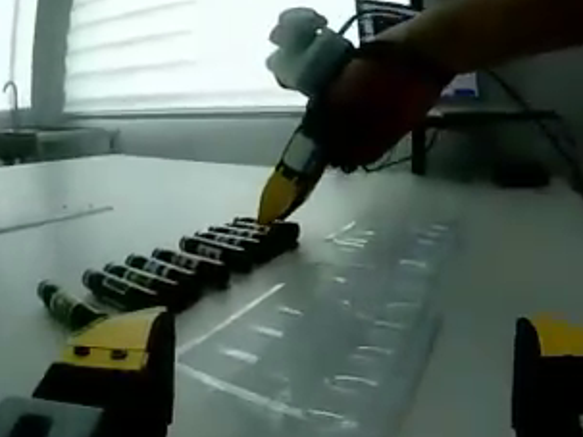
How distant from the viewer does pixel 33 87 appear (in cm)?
229.3

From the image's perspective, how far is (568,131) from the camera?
927 millimetres

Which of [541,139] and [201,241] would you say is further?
[541,139]

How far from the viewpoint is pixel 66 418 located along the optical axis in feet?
0.200

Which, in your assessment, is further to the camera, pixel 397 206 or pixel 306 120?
pixel 397 206

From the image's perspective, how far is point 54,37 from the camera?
2.092m

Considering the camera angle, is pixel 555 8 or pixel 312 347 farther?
pixel 555 8

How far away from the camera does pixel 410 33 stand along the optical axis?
32.3cm

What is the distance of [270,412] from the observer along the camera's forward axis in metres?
0.160

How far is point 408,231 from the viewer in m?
0.413

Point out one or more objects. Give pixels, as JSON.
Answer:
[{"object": "clear tray", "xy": [341, 316]}]

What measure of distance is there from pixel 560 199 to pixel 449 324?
15.84 inches

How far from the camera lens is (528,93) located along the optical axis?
96.0cm

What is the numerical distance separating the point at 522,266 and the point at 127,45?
6.355ft

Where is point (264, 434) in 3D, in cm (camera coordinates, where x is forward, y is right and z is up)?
(14.7, -1.2, -8.7)

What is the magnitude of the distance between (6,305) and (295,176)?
0.875ft

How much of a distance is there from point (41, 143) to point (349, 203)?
163.5 cm

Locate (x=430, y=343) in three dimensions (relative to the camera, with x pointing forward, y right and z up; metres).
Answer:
(0.204, 0.072, -0.069)
